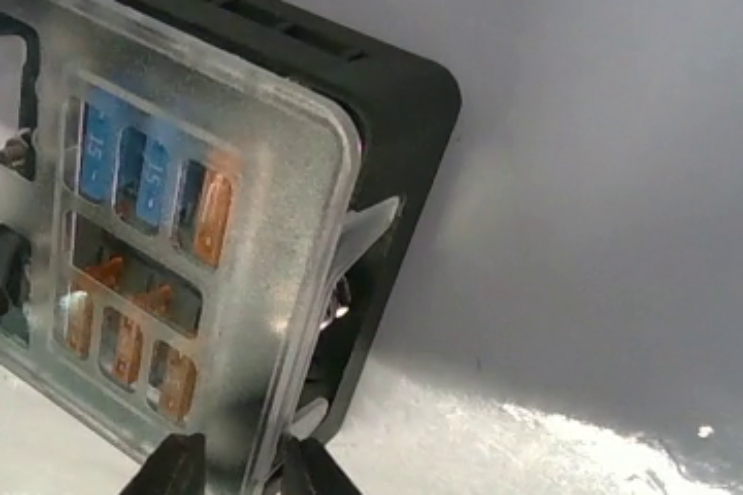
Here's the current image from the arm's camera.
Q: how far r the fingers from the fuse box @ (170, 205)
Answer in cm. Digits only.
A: 4.6
